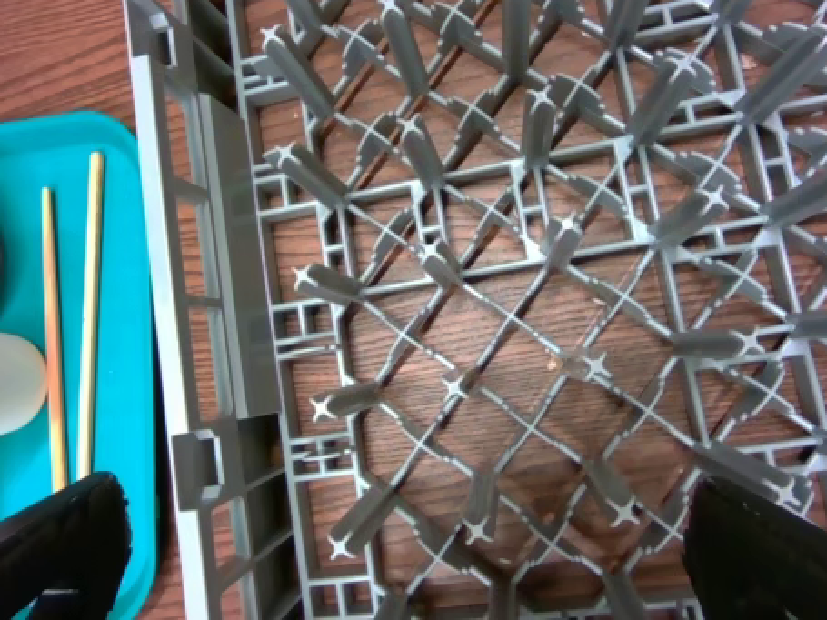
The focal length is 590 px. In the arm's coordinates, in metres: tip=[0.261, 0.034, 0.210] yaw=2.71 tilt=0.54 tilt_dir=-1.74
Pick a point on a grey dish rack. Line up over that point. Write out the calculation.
Grey dish rack: pixel (727, 80)
Spot straight below the gripper: (470, 397)
Offset right in the image ~ 0.129 m
Offset up in the image ~ 0.159 m
Image right, in the arm's axes = (cos(yaw), sin(yaw)) = (cos(2.71), sin(2.71)) = (-0.908, 0.418)
Image up, in the arm's axes = (-sin(yaw), cos(yaw)) = (-0.418, -0.908)
Move = offset right * image right + offset up * image up = 0.129 * (-0.908, 0.418) + 0.159 * (-0.418, -0.908) = (-0.184, -0.090) m
New position = tip + move = (0.261, 0.034) + (-0.184, -0.090) = (0.077, -0.056) m
Length of the move = sqrt((-0.184)**2 + (-0.090)**2) = 0.205 m
Already lined up (within 0.02 m)? 0.205 >= 0.02, so no
